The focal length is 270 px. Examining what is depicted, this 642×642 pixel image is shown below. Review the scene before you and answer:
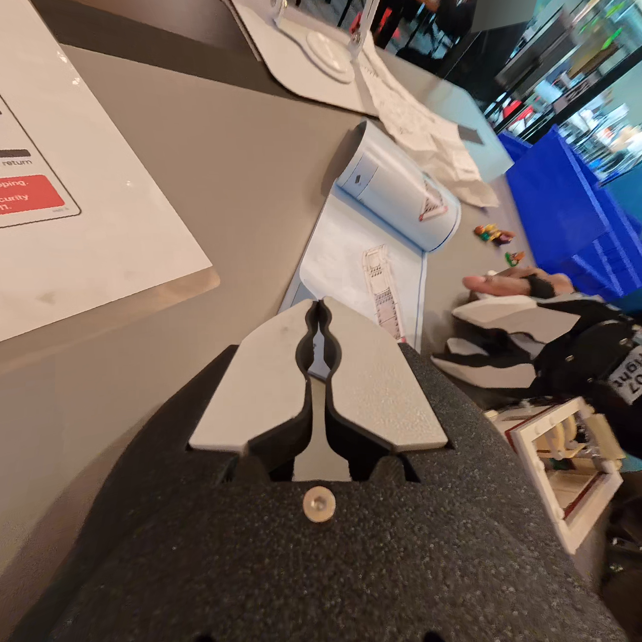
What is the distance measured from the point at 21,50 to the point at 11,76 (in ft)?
0.079

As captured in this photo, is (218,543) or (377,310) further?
(377,310)

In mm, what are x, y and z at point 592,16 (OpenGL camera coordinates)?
(3911, 4393, -3883)

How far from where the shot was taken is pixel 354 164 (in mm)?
233

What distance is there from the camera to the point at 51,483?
0.105 meters

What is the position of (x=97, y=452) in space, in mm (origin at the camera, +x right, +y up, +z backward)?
(-96, -56, -115)

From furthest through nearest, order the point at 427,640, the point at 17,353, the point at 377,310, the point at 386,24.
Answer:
1. the point at 386,24
2. the point at 377,310
3. the point at 17,353
4. the point at 427,640

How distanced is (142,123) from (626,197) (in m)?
1.206

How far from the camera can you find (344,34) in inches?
16.43

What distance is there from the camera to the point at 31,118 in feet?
0.492

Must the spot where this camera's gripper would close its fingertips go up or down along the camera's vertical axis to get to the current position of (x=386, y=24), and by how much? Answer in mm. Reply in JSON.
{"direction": "up", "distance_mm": 2007}

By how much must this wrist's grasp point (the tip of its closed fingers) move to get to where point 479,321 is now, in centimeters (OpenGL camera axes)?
(11.7, -1.0, -5.4)

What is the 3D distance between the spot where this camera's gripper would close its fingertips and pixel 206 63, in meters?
0.260

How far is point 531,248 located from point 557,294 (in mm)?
361

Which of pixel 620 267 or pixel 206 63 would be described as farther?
pixel 620 267

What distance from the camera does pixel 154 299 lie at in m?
0.149

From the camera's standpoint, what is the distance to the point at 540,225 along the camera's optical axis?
501 mm

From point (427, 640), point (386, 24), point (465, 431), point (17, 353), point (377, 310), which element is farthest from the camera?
point (386, 24)

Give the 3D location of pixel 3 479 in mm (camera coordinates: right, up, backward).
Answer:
(-118, -59, -100)

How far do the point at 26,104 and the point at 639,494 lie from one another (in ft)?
2.126

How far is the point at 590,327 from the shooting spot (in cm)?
20.5

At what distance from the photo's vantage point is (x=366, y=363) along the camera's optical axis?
0.286ft

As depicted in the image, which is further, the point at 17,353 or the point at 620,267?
the point at 620,267

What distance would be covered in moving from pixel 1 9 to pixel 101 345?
0.222 meters

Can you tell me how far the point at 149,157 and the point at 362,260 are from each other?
17.3 centimetres

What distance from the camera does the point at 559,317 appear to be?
198 mm

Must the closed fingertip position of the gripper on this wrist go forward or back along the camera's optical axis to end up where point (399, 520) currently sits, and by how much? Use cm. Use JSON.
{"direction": "back", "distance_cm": 9.7}
